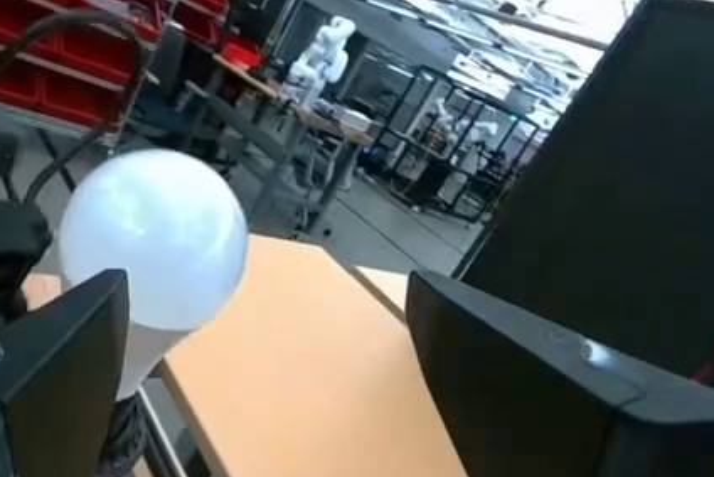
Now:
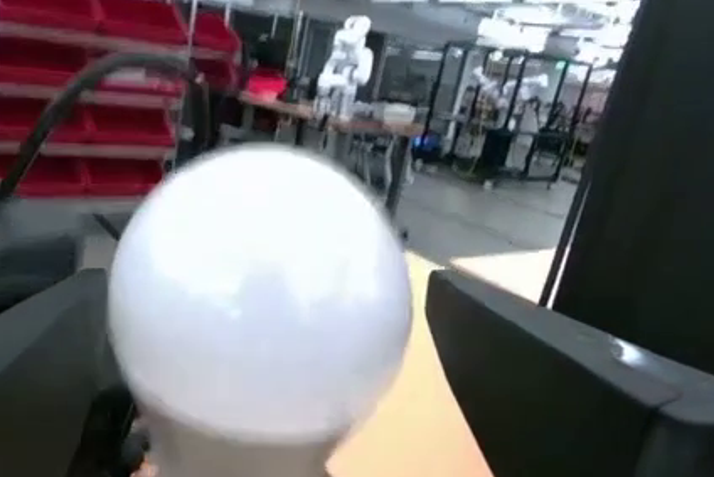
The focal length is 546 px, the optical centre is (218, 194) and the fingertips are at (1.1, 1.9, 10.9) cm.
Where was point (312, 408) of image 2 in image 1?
[178, 316]
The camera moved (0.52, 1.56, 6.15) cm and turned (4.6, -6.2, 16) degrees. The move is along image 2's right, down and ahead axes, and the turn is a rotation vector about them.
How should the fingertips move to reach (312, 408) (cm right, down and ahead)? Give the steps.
Match in image 1: (178, 316)
Lens distortion: too large to triangulate
Estimated depth: about 9.1 cm
Right of the camera = (x - centre x) * depth / focal length = (312 - 218) * 9.1 / 546 = 1.6 cm
Down from the camera = (y - centre y) * depth / focal length = (408 - 194) * 9.1 / 546 = 3.6 cm
Offset = (right, down, depth) - fingertips = (1.6, 3.6, 9.1) - (1.1, 1.9, 10.9) = (0.5, 1.7, -1.8) cm
If I closed now, would that point be between the fingertips? yes
